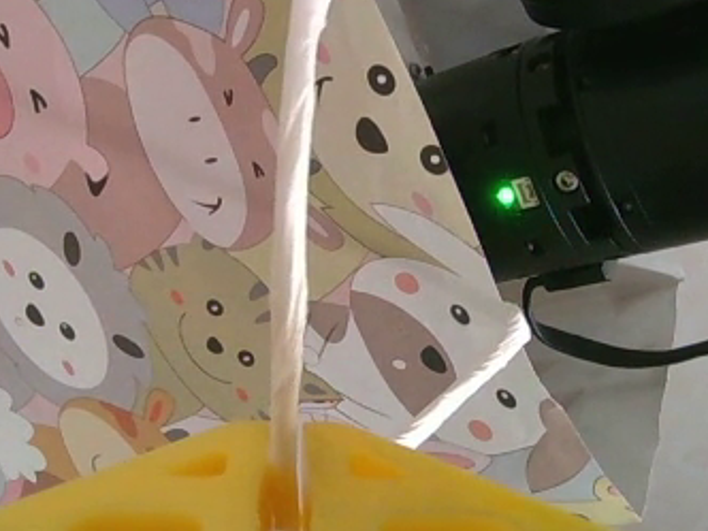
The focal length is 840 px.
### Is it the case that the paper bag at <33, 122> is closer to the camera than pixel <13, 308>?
Yes.

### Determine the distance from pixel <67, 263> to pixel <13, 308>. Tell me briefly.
Roughly 32 mm.

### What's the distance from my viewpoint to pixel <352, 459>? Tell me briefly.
Roughly 82 mm from the viewpoint.

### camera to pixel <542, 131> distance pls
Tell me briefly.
It's roughly 180 mm from the lens.

